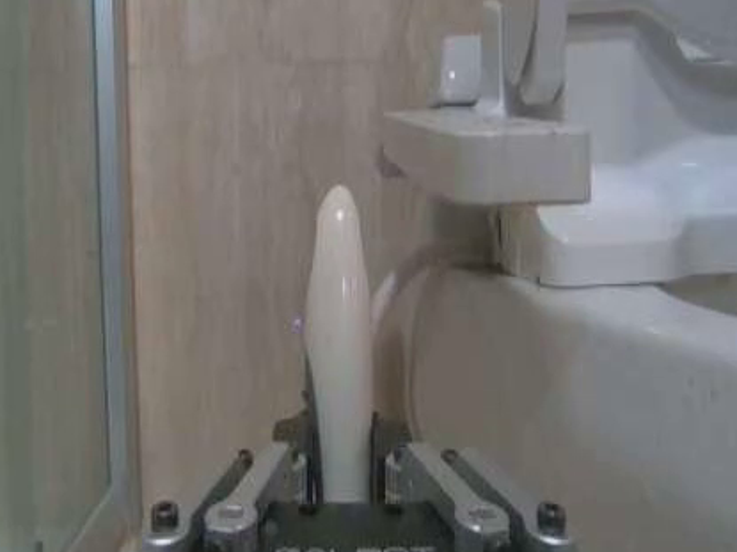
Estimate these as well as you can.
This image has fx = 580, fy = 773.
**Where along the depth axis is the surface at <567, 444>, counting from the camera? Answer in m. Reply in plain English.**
It's roughly 0.33 m from the lens.

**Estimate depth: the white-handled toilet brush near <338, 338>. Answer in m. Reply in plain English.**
Roughly 0.19 m.

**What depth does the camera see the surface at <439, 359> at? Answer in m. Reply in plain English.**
It's about 0.49 m away.

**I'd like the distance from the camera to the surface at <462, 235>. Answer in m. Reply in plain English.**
Depth: 0.48 m.

